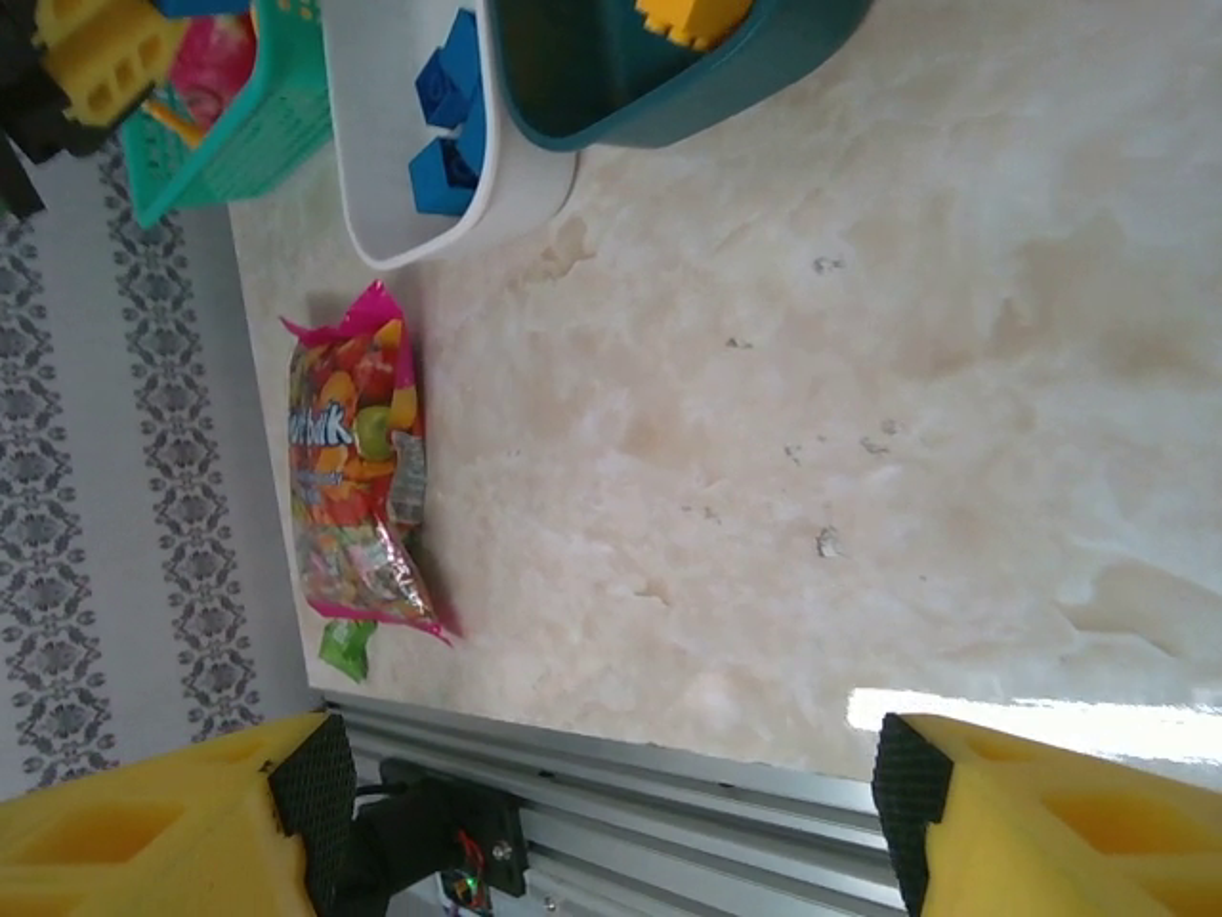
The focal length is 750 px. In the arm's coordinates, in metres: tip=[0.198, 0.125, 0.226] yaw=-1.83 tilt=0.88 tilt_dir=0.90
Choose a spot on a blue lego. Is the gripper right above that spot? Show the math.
Blue lego: pixel (443, 182)
Where the gripper would land: (1112, 512)
Offset right in the image ≈ -0.333 m
Offset up in the image ≈ 0.153 m
Image right, in the arm's axes = (cos(yaw), sin(yaw)) = (cos(-1.83), sin(-1.83)) = (-0.256, -0.967)
Image up, in the arm's axes = (-sin(yaw), cos(yaw)) = (0.967, -0.256)
Move = offset right · image right + offset up · image up = -0.333 · (-0.256, -0.967) + 0.153 · (0.967, -0.256) = (0.233, 0.283) m
New position = tip + move = (0.198, 0.125) + (0.233, 0.283) = (0.431, 0.408) m
Distance to move = √(0.233² + 0.283²) = 0.367 m
Lined up (within 0.02 m)? 0.367 ≥ 0.02, so no
